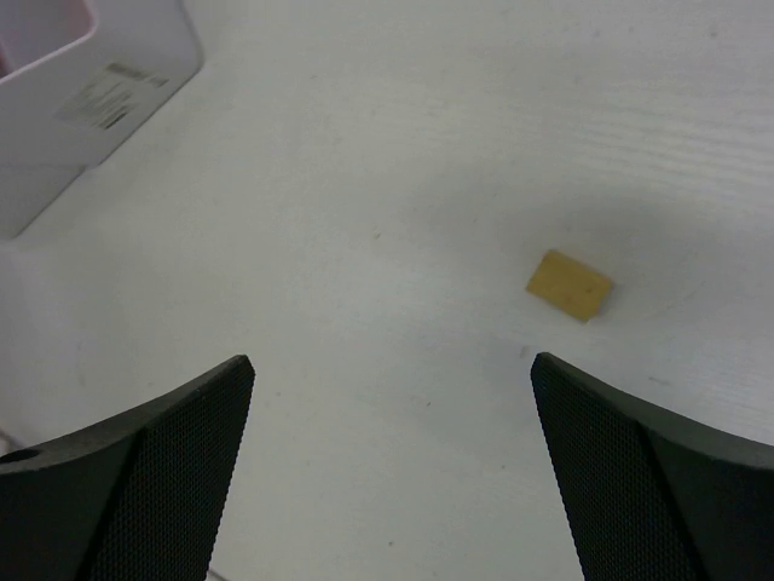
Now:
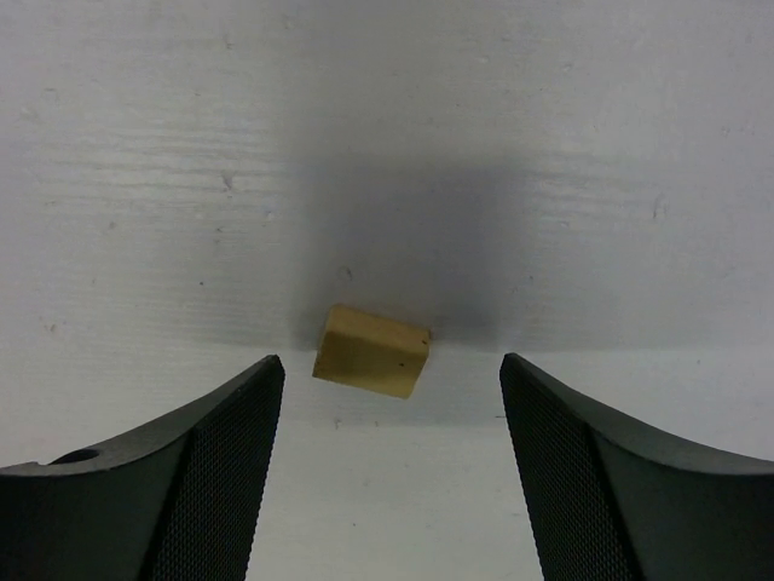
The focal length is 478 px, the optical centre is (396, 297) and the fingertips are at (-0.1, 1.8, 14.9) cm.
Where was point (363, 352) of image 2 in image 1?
[562, 279]
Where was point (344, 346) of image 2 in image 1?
[549, 273]
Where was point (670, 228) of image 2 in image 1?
out of view
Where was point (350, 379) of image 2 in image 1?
[549, 298]
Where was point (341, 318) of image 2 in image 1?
[553, 256]
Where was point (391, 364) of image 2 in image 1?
[580, 290]
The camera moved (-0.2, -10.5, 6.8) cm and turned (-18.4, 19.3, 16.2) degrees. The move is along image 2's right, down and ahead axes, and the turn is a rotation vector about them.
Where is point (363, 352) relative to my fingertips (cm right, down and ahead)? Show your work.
In image 1: (562, 279)
Lens distortion: small
With the camera's turn undone = (562, 279) rotated by (18.4, -19.3, -16.2) degrees = (367, 99)
Shift in y = 99 - 352 = -253 px
Pixels from centre = 99 - 297 = -198 px
Depth = (focal length · move down - pixels from centre · move ahead) / shift = (478 · (-10.5) - (-198) · 6.8) / (-253) = (-5019 - (-1346.4)) / (-253) = -3672.6 / (-253) = 14.5 cm
Right of the camera = (x - centre x) · depth / focal length = (363 - 396) · 14.5 / 478 = -1.0 cm
Down from the camera = (y - centre y) · depth / focal length = (352 - 297) · 14.5 / 478 = 1.7 cm
Offset = (right, down, depth) - fingertips = (-1.0, 1.7, 14.5) - (-0.1, 1.8, 14.9) = (-0.9, -0.1, -0.4) cm
If I closed now, would that point be between the fingertips? yes
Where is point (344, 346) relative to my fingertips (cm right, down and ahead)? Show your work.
In image 1: (549, 273)
Lens distortion: small
With the camera's turn undone = (549, 273) rotated by (18.4, -19.3, -16.2) degrees = (354, 95)
Shift in y = 95 - 346 = -251 px
Pixels from centre = 95 - 297 = -202 px
Depth = (focal length · move down - pixels from centre · move ahead) / shift = (478 · (-10.5) - (-202) · 6.8) / (-251) = (-5019 - (-1373.6)) / (-251) = -3645.4 / (-251) = 14.5 cm
Right of the camera = (x - centre x) · depth / focal length = (344 - 396) · 14.5 / 478 = -1.6 cm
Down from the camera = (y - centre y) · depth / focal length = (346 - 297) · 14.5 / 478 = 1.5 cm
Offset = (right, down, depth) - fingertips = (-1.6, 1.5, 14.5) - (-0.1, 1.8, 14.9) = (-1.5, -0.3, -0.4) cm
If I closed now, would that point be between the fingertips? yes
